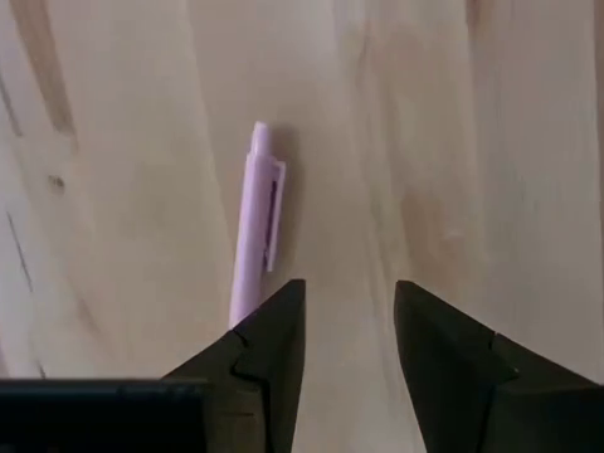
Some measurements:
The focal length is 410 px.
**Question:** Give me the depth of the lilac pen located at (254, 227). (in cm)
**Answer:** Its depth is about 13.7 centimetres.

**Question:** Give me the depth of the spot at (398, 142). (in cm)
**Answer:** Its depth is about 13.7 centimetres.

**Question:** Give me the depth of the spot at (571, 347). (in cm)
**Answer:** Its depth is about 14.6 centimetres.

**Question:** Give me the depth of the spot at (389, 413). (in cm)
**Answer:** Its depth is about 14.8 centimetres.

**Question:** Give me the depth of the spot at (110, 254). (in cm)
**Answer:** Its depth is about 14.1 centimetres.

